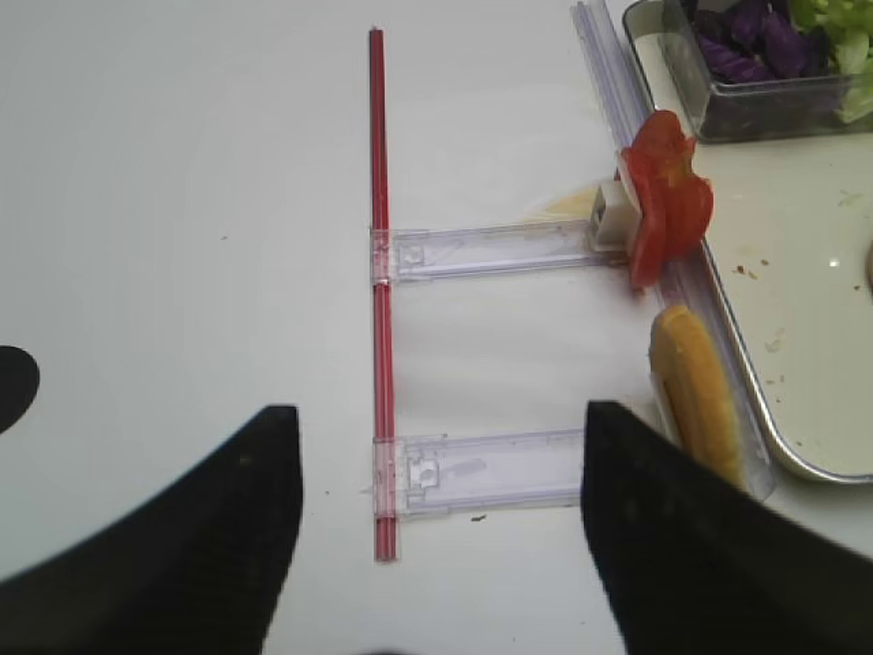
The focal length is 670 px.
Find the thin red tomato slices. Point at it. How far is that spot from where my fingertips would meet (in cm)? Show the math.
Where the fingertips would meet: pixel (443, 450), depth ≈ 12.1 cm
Thin red tomato slices: pixel (669, 206), depth ≈ 36.4 cm
Forward = object depth - fingertip depth = 36.4 - 12.1 = 24.3 cm
Right of the fingertips ≈ 12.4 cm
Down from the fingertips ≈ -7.7 cm
Straight-line distance = √(forward² + right² + down²) = √(24.3² + 12.4² + (-7.7)²) = 28.3 cm
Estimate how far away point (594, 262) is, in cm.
39.8
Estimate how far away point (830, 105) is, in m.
0.424
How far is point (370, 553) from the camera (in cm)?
31.4
